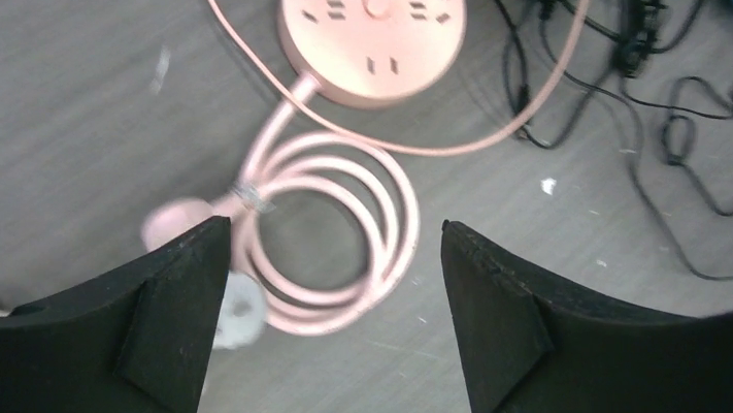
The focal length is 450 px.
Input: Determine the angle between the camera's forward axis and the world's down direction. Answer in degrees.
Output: 15 degrees.
